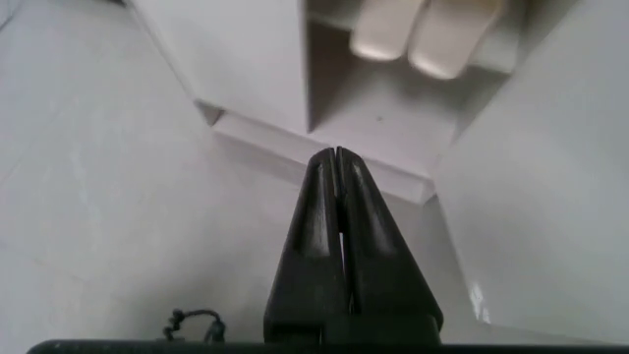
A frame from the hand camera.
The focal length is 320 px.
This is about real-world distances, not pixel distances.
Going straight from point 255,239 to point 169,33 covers 519 millimetres.
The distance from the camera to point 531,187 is 365 millimetres.
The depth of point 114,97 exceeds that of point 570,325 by 752 millimetres.
